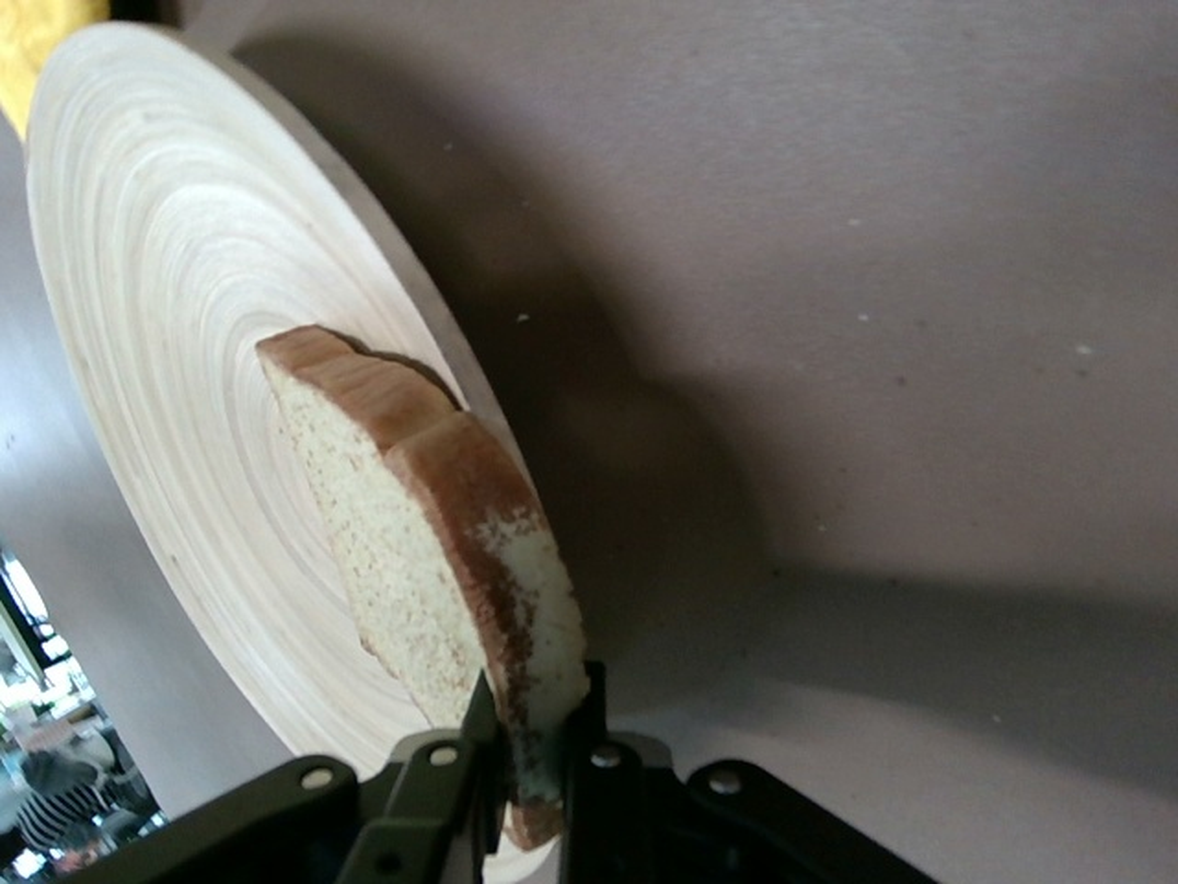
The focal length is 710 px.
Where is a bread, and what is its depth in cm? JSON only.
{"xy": [444, 547], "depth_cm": 12.0}
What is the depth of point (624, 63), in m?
0.134
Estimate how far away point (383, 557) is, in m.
0.164
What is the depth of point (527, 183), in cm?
16.0
